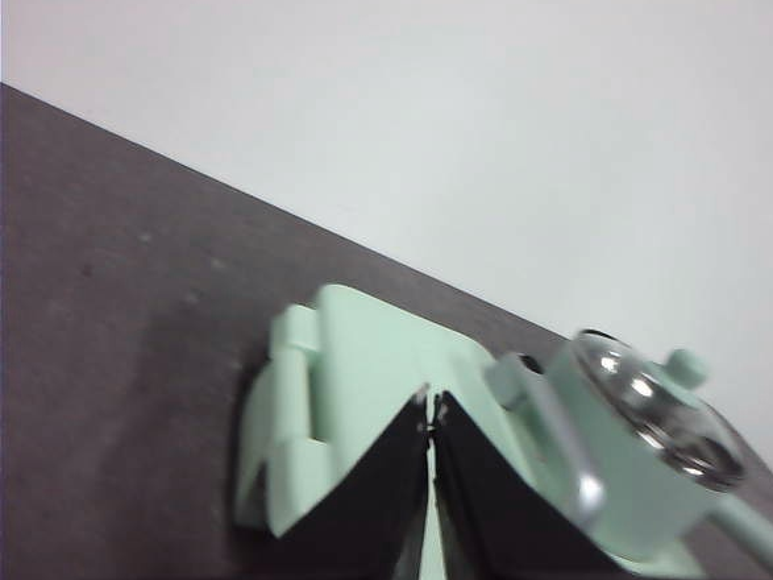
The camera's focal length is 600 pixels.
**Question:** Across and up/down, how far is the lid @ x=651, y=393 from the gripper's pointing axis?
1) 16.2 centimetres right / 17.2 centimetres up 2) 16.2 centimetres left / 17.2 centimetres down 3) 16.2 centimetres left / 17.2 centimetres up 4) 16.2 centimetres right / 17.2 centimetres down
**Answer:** 4

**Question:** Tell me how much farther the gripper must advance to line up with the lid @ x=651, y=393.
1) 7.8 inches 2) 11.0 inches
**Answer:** 2

